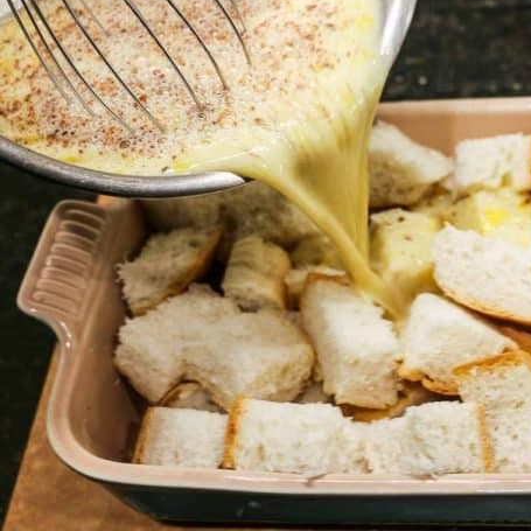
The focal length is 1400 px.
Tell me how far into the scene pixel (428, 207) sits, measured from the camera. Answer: 62.1 cm
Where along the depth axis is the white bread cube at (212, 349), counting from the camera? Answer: 56.5 cm
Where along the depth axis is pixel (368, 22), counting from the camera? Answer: 53.9 cm
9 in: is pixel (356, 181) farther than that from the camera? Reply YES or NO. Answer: YES
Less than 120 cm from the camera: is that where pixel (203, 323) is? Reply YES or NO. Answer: YES
